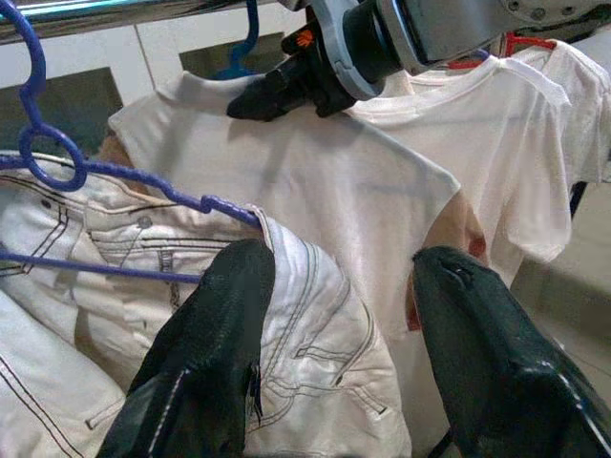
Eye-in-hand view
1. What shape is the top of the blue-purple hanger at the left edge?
A curved hook with a loop below
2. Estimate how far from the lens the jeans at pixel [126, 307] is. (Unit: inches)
11.1 inches
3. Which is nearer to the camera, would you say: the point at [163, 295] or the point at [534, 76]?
the point at [163, 295]
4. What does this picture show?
It shows pale clothes on hangers beneath a metal rail, including jeans and T-shirts, with another robot arm at the top and the camera's own dark gripper fingers in the foreground.
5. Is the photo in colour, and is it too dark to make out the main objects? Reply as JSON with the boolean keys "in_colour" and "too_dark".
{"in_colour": true, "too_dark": false}
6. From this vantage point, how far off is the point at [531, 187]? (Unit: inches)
19.2 inches
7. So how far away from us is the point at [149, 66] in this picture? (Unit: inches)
28.2 inches
